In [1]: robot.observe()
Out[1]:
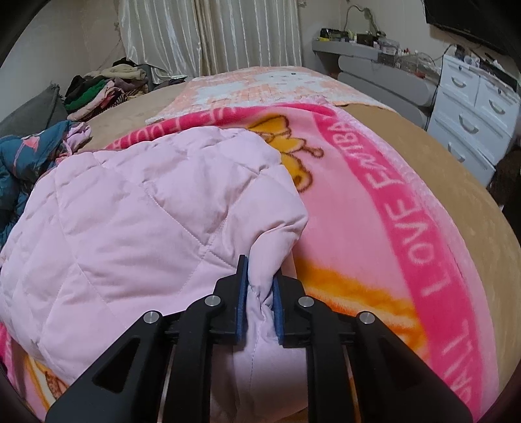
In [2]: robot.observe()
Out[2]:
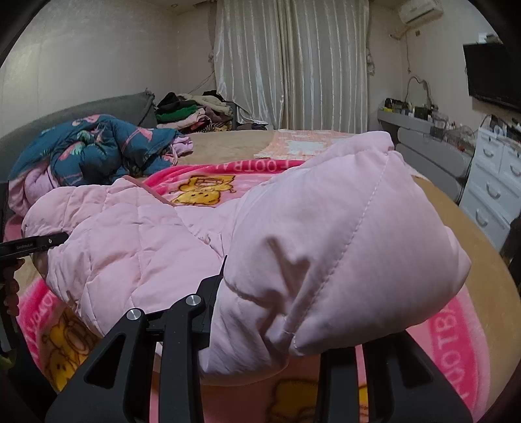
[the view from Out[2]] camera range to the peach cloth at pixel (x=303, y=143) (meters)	1.113
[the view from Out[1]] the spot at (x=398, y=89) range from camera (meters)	0.904
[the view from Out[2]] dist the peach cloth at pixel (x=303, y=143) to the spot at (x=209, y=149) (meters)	0.563
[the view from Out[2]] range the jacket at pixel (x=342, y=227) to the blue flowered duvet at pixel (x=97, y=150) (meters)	1.059
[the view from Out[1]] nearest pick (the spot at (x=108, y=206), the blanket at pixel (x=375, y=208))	spot at (x=108, y=206)
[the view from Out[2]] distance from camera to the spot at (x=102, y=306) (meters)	0.109
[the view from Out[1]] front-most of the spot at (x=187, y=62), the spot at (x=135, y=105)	spot at (x=135, y=105)
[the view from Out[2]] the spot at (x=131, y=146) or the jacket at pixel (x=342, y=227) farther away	spot at (x=131, y=146)
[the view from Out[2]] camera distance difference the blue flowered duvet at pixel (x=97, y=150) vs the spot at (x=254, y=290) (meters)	0.624
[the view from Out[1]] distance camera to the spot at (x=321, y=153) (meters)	0.286
